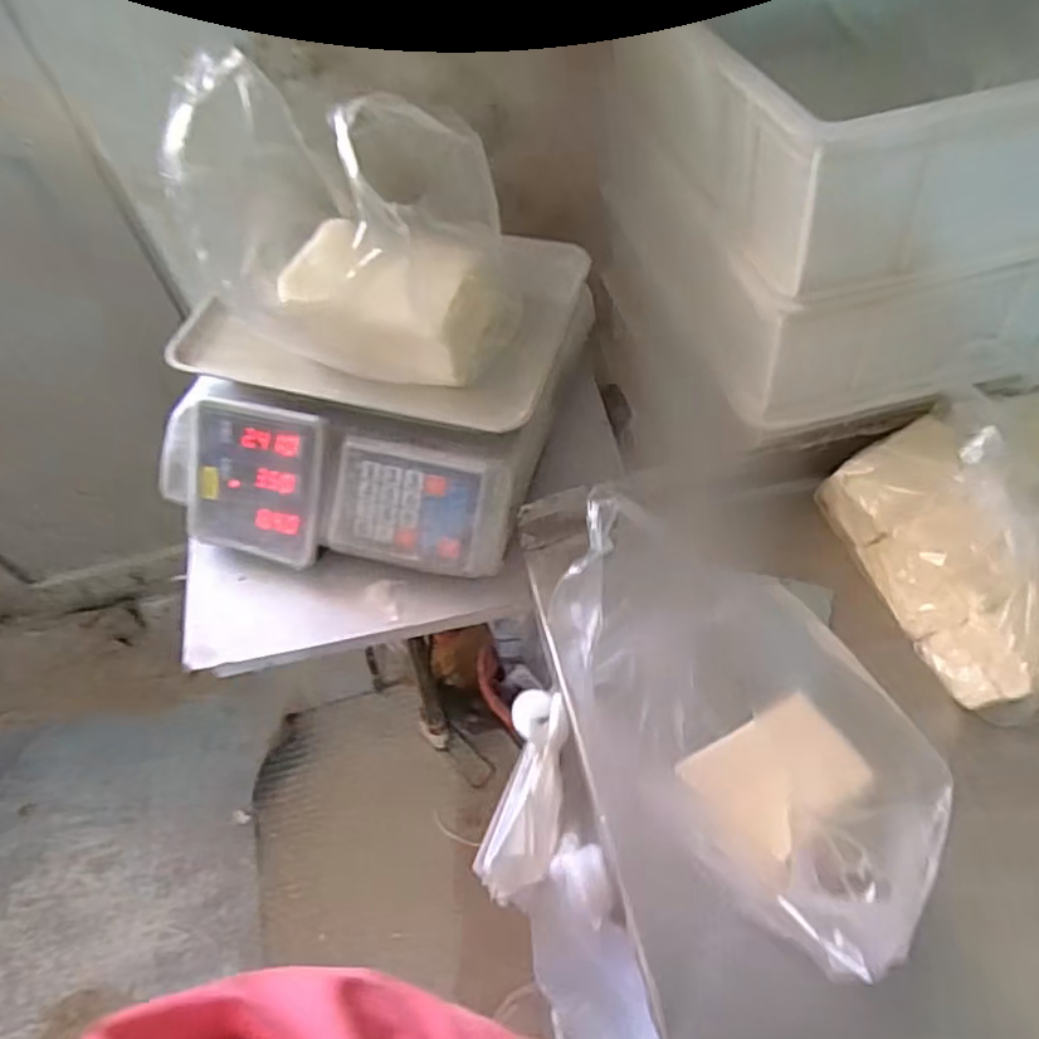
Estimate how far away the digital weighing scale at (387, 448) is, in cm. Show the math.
Edge pixels: (164, 355), (580, 355)
Physical span ≈ 37.7 cm
Apparent span = 580 − 164 = 416 px
Focal length ≈ 790 px
Distance from the camera = focal length × physical span ÷ apparent span = 790 × 37.7 ÷ 416 = 71.6 cm
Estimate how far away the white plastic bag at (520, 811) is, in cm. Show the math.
Edge pixels: (558, 691), (504, 907)
Physical span ≈ 17.2 cm
Apparent span = √((558 − 504)² + (907 − 691)²) = 223 px
Distance from the camera = focal length × physical span ÷ apparent span = 790 × 17.2 ÷ 223 = 60.9 cm
